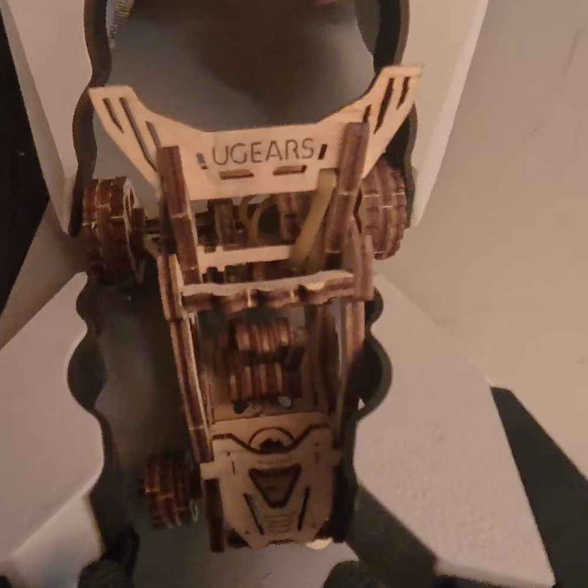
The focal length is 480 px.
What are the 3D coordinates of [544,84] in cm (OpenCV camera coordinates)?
(8.6, -7.2, 18.5)

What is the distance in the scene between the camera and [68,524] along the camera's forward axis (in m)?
0.061

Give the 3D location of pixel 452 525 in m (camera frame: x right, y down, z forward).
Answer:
(0.021, 0.032, 0.068)

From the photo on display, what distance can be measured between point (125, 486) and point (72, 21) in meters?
0.131

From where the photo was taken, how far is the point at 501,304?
0.553 ft

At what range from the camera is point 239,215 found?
11.4 centimetres

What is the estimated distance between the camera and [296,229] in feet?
0.360

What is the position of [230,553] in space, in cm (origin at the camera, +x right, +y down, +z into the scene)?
(-2.1, 8.3, 14.6)

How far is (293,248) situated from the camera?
106 millimetres

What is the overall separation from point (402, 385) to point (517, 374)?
89 millimetres

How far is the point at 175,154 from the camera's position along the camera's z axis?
85 millimetres

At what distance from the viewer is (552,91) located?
7.28 inches

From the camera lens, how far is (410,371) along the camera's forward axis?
0.096 meters

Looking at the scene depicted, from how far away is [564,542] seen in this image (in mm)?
67
